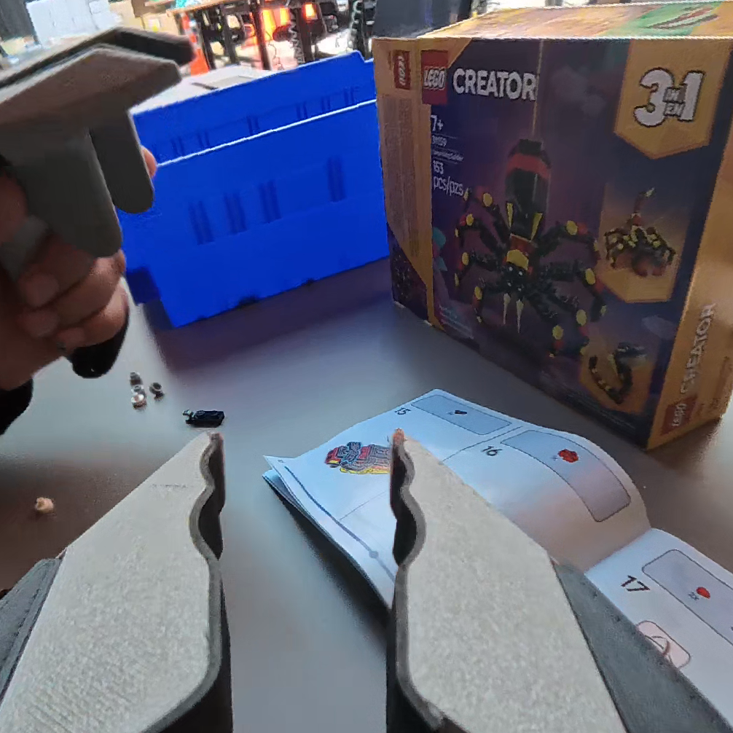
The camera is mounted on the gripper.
- spatial distance pixel (1, 555) to pixel (40, 570) (centimeters): 20.9
- closest to lens, pixel (40, 570) or pixel (29, 517): pixel (40, 570)
- pixel (1, 555) camera distance (centimeters): 24.4
- range to pixel (585, 263) (centimeters): 25.1
- camera proximity pixel (587, 558) vs pixel (218, 75): pixel (587, 558)
- pixel (317, 194) range from camera (centimeters): 41.6
- estimated 3D distance, pixel (585, 263) to pixel (317, 194) (centimeters): 21.4
